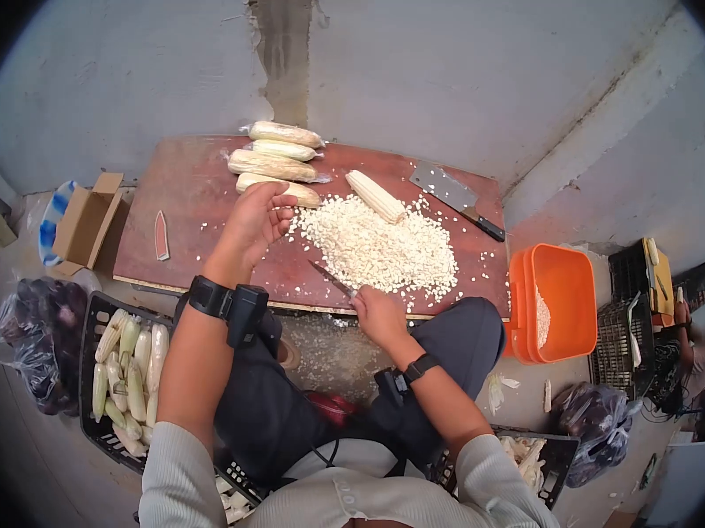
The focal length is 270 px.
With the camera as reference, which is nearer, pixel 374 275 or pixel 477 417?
pixel 477 417

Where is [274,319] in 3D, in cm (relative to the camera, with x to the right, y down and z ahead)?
(-12.6, 8.8, 41.5)

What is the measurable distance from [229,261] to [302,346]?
21.35 inches

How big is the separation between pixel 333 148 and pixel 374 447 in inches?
25.38

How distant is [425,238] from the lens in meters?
0.58

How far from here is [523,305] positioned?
55.1 centimetres

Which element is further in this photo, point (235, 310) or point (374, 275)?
point (374, 275)

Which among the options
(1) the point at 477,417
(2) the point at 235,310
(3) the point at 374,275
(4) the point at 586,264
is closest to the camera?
(2) the point at 235,310

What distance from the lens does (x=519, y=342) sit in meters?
0.55

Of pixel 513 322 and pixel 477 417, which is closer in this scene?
pixel 477 417

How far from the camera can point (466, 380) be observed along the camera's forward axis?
1.387 feet

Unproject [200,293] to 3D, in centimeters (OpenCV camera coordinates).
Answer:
(-16.1, 3.1, 25.2)

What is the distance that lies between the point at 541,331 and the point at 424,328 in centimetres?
54.0

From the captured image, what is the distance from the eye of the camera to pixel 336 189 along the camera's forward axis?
0.59 m

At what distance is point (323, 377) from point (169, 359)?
56.4 centimetres

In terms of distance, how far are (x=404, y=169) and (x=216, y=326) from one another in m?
0.56

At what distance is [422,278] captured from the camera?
1.854ft

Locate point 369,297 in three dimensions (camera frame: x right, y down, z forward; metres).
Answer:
(0.029, 0.058, 0.471)

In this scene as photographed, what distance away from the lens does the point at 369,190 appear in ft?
1.81

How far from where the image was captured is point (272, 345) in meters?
0.42

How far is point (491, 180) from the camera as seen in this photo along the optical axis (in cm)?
68.4

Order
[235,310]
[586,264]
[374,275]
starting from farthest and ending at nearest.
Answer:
[586,264] → [374,275] → [235,310]

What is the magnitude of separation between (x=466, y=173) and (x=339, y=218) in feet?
1.27
